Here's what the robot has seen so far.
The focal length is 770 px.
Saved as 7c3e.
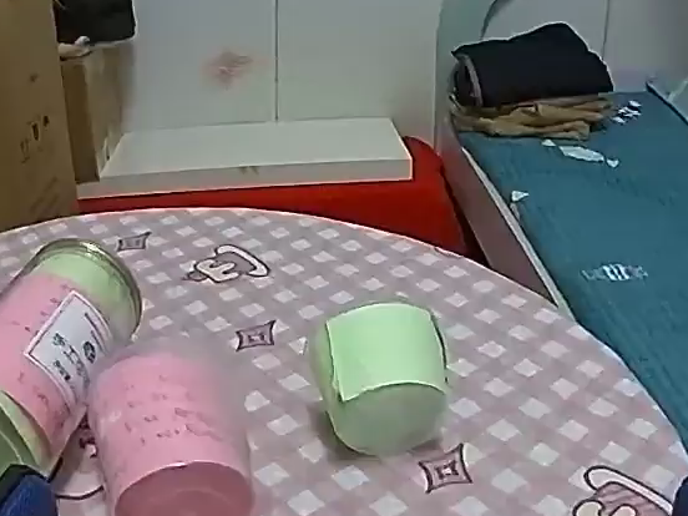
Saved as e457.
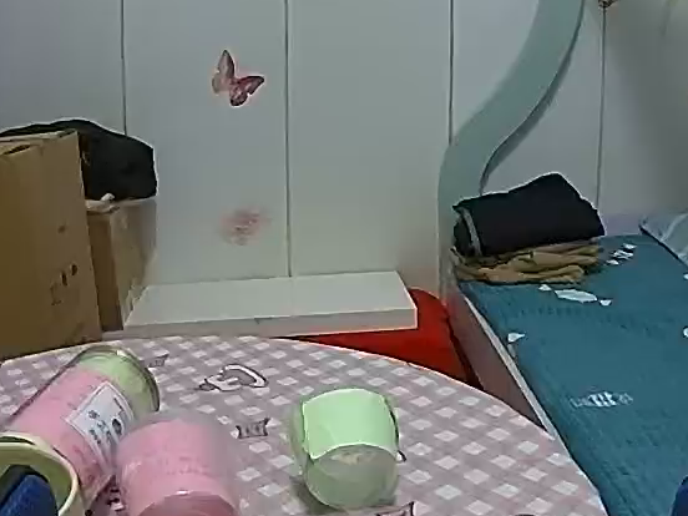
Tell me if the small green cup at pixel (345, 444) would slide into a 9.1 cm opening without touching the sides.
Yes
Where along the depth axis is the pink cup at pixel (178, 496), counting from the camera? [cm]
34.2 cm
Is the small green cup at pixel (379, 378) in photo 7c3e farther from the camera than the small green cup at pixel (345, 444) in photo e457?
No
